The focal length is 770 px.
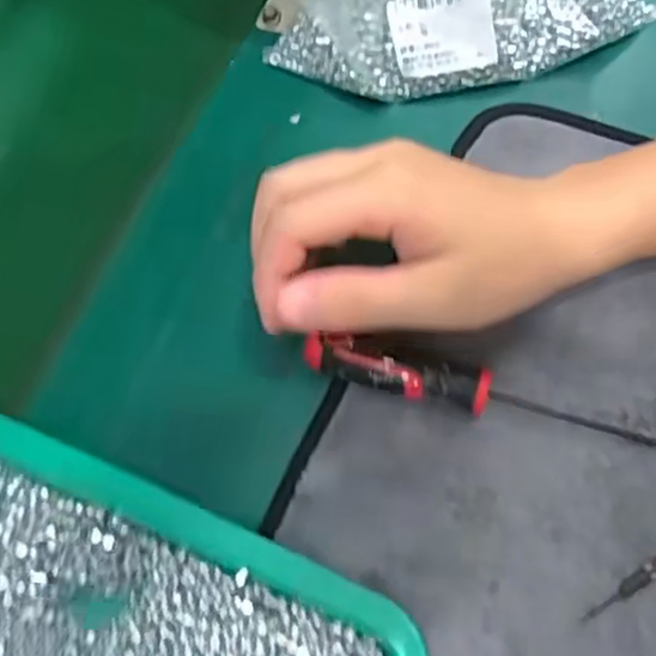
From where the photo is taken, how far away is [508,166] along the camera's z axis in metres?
0.36

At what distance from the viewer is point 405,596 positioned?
0.32 meters

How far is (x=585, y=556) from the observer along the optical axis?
310mm

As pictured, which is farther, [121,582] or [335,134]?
[335,134]

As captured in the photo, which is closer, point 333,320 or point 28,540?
point 333,320

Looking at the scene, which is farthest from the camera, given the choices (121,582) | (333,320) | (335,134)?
(335,134)

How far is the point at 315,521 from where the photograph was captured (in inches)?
13.02

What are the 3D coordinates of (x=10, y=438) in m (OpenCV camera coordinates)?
(-0.122, 0.040, 0.341)

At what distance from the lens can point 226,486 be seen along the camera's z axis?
0.34 meters

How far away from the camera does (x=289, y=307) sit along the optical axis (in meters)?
0.28

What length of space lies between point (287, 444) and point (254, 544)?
44 millimetres

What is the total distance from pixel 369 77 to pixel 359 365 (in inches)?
5.88

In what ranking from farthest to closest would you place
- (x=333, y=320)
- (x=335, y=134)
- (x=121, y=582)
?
(x=335, y=134) → (x=121, y=582) → (x=333, y=320)

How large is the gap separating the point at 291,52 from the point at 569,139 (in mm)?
153

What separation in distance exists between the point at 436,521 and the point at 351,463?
4.2 centimetres

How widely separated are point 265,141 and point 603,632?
26.5 centimetres

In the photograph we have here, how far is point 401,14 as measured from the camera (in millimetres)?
349

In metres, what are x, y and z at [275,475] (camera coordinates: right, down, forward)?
(-0.019, 0.058, 0.341)

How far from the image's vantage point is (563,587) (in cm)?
30.8

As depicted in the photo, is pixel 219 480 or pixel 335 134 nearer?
pixel 219 480

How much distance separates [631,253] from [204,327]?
0.598 ft

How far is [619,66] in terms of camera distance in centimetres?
39.8

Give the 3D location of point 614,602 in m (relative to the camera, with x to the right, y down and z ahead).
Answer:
(0.112, 0.104, 0.303)
